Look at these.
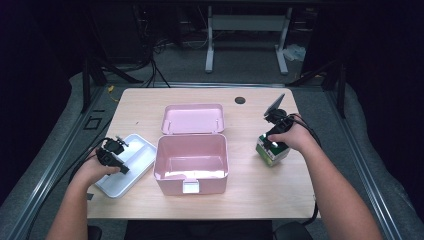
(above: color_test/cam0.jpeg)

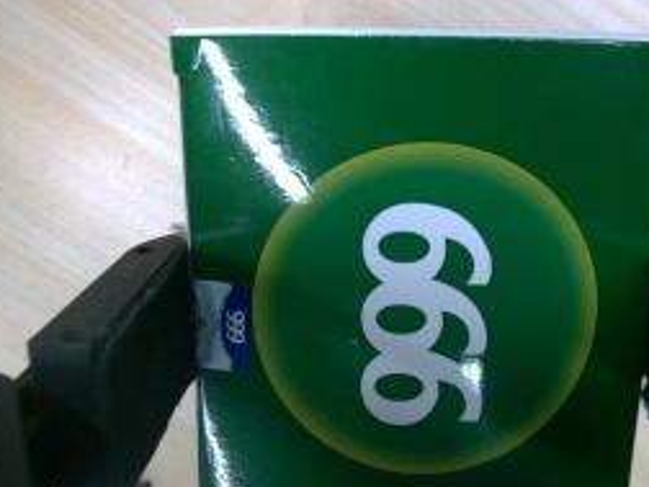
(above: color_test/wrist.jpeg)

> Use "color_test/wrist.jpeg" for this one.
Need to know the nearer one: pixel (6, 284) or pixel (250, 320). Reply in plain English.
Should be pixel (250, 320).
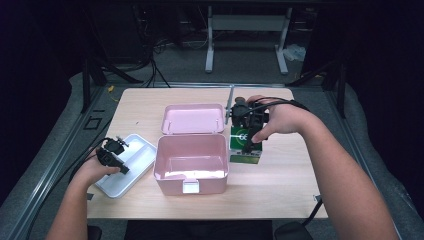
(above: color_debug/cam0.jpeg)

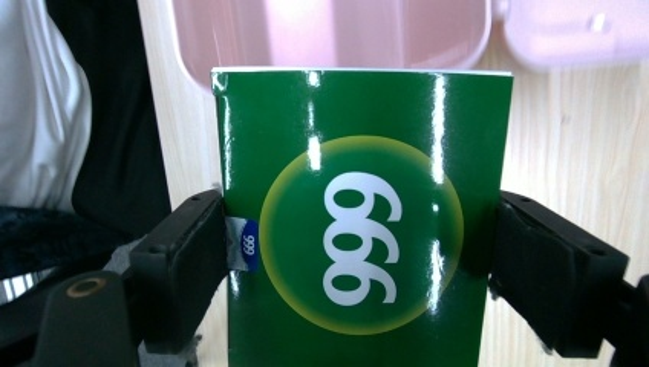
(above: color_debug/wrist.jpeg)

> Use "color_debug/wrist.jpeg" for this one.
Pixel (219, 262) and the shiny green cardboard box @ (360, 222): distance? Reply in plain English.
3.8cm or so.
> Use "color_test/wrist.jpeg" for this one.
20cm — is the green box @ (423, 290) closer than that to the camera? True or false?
True
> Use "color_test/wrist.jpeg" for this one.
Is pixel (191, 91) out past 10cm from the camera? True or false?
False
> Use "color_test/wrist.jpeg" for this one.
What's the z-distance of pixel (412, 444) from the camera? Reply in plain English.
The camera is 9.1cm from pixel (412, 444).
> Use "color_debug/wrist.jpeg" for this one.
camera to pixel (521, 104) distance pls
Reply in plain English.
Roughly 30.2cm from the viewpoint.
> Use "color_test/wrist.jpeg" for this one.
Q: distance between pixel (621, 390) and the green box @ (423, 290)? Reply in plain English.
The distance is about 3.6cm.
